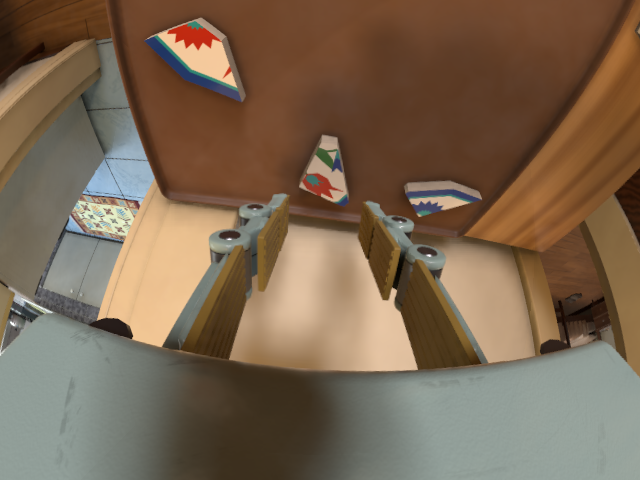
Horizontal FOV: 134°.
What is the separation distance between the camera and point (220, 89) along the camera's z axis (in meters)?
0.164

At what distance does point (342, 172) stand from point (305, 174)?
3.2 centimetres

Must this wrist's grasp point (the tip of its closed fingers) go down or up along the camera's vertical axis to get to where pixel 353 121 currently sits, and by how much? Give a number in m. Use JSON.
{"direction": "up", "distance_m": 0.083}

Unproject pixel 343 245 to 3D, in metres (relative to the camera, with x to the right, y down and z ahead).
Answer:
(0.027, 0.006, 0.314)

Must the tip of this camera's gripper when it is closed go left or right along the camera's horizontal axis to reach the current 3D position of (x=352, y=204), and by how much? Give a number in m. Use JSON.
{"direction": "right", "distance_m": 0.031}

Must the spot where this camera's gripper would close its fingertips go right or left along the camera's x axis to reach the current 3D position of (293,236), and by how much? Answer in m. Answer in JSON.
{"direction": "left", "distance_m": 0.034}

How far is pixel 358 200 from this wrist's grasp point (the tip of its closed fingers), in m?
0.093

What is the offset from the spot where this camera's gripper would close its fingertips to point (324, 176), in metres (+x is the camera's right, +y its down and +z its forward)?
(0.000, -0.046, 0.036)

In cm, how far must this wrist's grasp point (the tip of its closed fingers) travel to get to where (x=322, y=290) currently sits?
10.2

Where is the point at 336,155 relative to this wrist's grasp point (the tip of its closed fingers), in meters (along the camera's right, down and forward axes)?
(0.010, -0.059, 0.015)

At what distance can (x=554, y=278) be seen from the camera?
215.1 centimetres

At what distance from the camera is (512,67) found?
0.136 m

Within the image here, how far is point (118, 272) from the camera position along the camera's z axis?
0.232 meters

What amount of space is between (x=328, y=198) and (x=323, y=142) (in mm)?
67

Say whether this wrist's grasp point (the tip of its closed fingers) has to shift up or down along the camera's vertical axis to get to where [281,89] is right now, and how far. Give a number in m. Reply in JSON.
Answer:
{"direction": "up", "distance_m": 0.100}

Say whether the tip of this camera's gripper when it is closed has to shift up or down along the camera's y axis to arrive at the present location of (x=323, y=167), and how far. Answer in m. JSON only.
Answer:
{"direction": "up", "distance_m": 0.052}

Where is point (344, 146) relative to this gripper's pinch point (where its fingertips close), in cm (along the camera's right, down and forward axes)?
(1.7, -6.9, 2.1)

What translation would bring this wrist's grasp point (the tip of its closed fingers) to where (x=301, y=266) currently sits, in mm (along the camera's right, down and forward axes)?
(-23, 38, 90)

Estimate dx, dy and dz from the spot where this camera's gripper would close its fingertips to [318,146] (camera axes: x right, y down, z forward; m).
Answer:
(-0.005, -0.066, 0.012)

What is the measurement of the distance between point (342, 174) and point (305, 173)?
3.2cm
